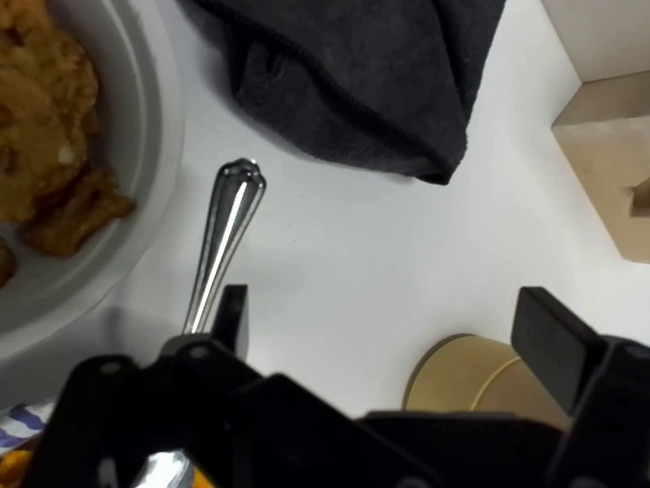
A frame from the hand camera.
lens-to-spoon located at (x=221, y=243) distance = 180 mm
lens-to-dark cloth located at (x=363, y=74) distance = 229 mm
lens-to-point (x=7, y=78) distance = 143 mm
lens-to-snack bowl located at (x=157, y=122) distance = 160 mm
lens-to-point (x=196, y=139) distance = 224 mm
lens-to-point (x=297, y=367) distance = 264 mm
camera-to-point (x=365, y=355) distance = 287 mm
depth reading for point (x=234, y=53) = 220 mm
